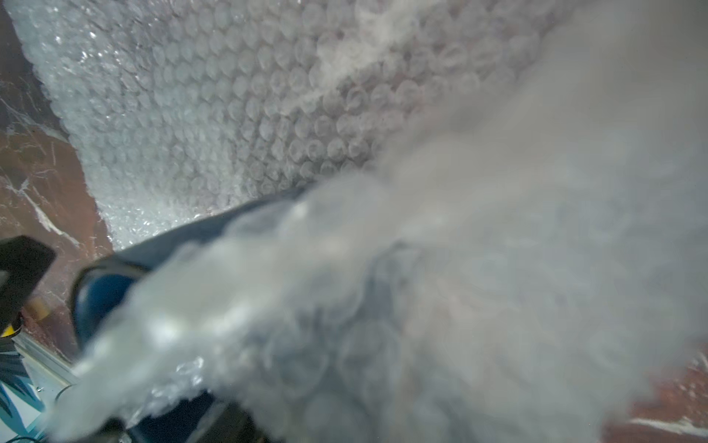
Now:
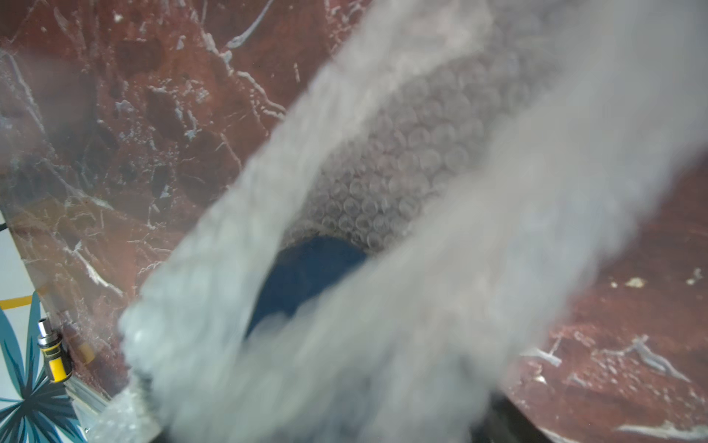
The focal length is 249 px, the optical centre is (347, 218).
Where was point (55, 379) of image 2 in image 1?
[3, 335]
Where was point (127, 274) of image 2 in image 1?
[85, 221]
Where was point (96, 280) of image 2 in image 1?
[48, 227]
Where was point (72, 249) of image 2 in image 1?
[17, 188]
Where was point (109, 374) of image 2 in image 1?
[65, 333]
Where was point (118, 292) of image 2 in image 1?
[74, 242]
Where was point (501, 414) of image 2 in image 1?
on the gripper
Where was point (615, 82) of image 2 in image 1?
out of view
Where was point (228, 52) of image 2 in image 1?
out of view
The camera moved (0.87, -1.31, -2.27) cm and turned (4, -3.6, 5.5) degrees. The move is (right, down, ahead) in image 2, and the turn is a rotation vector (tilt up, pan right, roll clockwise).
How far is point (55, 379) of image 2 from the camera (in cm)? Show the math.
In image 1: (3, 335)
Lens distortion: small, but non-square pixels can throw off triangulation
Depth ≈ 41.7 cm
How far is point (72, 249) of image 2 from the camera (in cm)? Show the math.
In image 1: (17, 188)
Lens distortion: small
Without the rotation = (17, 188) rotated by (-4, 3.6, -5.5) degrees = (57, 236)
Parallax in x = 57 − 72 = -15 px
Pixels from centre = 57 − 347 = -290 px
Depth = (focal length × move right − pixels from centre × move ahead) ÷ parallax = (249 × 0.87 − (-290) × (-2.27)) ÷ (-15) = (216.63 − 658.3) ÷ (-15) = -441.67 ÷ (-15) = 29.4 cm
